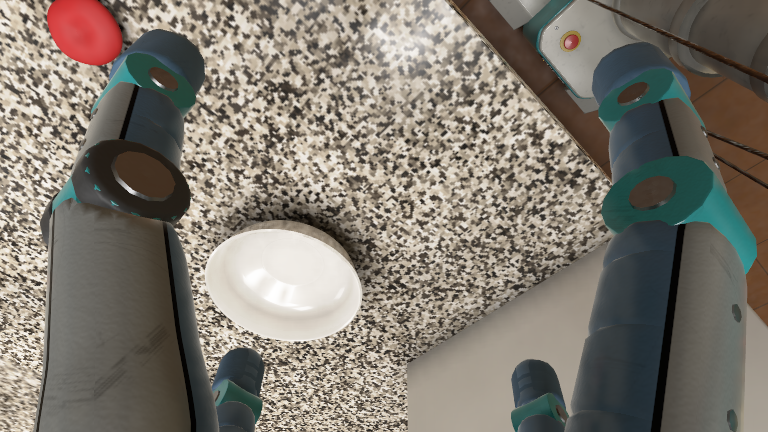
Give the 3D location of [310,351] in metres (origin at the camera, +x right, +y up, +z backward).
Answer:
(-0.099, -0.182, -0.573)

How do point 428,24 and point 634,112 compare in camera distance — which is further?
point 428,24

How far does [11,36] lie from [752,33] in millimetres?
858

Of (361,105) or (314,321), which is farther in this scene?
(314,321)

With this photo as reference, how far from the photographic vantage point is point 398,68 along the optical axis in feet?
1.15

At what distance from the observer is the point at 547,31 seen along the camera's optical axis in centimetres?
99.1

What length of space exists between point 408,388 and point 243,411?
0.46m

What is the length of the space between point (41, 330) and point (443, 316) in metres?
0.53

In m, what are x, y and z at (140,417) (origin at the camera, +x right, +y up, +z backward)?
(-0.024, -0.020, -0.042)

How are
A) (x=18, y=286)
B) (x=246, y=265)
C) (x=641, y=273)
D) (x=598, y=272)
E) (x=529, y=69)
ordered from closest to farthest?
(x=641, y=273) → (x=598, y=272) → (x=246, y=265) → (x=18, y=286) → (x=529, y=69)

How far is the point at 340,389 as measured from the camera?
62.3cm

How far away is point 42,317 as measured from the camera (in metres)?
0.55

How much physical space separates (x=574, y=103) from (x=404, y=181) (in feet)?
3.70

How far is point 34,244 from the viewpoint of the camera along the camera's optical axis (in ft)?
1.57

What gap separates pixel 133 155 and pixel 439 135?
34.0 cm

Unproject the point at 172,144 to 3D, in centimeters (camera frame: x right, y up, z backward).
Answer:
(-3.6, 1.2, -7.2)

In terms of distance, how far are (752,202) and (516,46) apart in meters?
1.06

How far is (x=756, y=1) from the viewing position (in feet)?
2.00

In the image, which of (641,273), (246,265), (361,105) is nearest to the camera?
(641,273)

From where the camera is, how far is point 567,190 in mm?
414

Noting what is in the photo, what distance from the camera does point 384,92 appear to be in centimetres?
36.3

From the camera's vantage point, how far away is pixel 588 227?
0.44 m

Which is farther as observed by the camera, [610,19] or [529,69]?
[529,69]
